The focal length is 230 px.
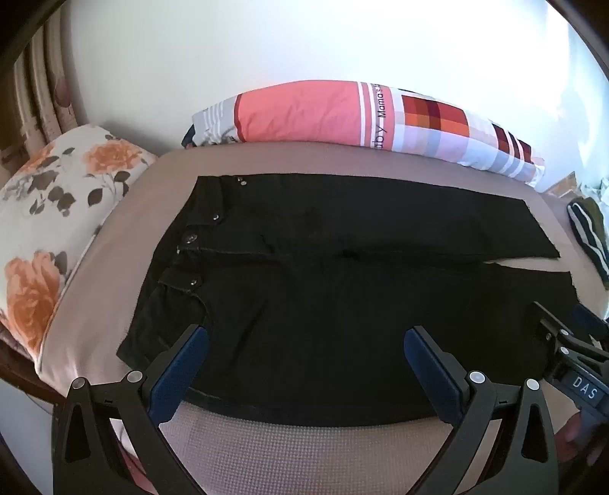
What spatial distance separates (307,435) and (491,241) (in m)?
0.395

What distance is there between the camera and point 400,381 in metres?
0.195

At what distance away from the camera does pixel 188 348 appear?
0.087m

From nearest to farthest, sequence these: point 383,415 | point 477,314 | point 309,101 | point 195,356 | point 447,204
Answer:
point 195,356, point 383,415, point 477,314, point 447,204, point 309,101

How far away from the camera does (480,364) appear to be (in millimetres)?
193

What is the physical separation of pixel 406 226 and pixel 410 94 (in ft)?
1.158

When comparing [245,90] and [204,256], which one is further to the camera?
[245,90]

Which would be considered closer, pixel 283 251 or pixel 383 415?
pixel 383 415

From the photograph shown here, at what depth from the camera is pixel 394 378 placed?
19.8 centimetres

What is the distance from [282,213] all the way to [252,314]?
0.515 ft

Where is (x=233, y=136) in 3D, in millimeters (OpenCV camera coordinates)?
(-180, -304, 512)

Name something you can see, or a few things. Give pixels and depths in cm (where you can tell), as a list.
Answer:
- taupe cover (289, 450): 15.8 cm
- floral pillow (49, 213)

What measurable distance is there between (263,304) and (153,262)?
17.7 centimetres

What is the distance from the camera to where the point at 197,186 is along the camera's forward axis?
0.372 metres

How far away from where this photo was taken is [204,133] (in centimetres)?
51.6

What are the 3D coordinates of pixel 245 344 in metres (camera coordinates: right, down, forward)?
(-0.061, 0.087, 0.221)

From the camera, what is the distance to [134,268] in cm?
29.2

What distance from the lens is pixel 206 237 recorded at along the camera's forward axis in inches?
11.80
